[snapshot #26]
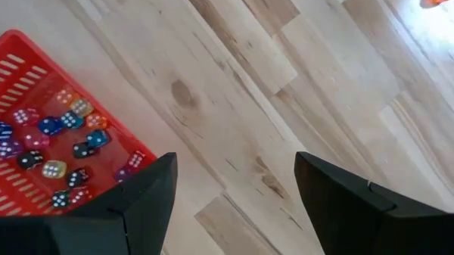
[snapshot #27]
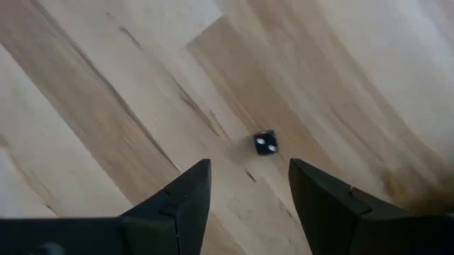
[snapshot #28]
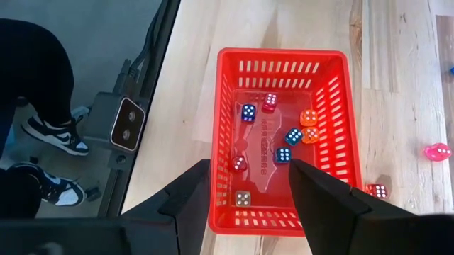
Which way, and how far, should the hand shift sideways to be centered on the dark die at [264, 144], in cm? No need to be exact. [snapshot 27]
right 1 centimetre
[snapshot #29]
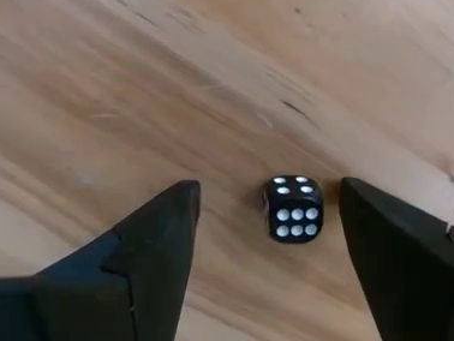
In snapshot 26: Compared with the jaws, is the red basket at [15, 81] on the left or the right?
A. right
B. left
B. left
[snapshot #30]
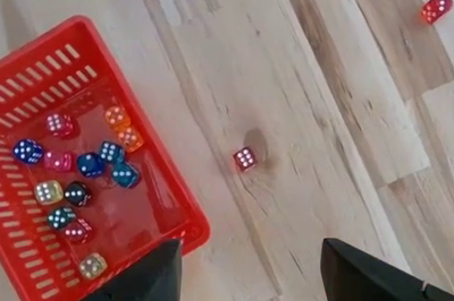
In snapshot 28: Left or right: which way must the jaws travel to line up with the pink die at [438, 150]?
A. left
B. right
B. right
